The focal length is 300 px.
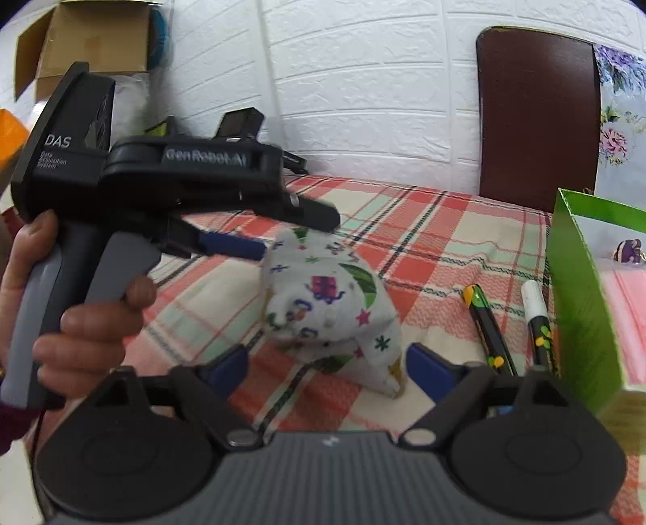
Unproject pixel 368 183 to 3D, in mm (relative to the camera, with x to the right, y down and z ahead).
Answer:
(59, -147, 457)

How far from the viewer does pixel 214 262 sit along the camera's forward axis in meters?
0.318

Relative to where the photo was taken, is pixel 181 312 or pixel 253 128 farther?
pixel 253 128

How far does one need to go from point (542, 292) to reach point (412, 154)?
31.4 centimetres

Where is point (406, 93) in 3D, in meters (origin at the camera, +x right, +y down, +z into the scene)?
(0.114, -0.276, 0.383)

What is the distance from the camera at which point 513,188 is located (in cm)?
35.6

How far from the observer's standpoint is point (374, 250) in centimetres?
29.8

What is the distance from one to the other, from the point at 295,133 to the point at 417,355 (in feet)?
1.750

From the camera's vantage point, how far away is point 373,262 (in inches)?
11.09

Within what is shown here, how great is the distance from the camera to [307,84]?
456mm

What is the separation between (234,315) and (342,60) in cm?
42.6

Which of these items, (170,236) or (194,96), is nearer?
(170,236)

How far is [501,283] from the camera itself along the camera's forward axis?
0.226 m

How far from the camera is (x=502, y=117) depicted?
1.029 feet

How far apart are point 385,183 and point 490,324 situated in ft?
1.078

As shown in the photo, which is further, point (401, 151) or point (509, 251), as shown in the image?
point (401, 151)

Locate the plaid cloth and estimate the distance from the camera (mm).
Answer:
[436, 242], 295 mm

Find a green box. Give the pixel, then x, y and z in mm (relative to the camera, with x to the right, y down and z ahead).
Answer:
[581,291], at (157, 9, 141)

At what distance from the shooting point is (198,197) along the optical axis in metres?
0.123
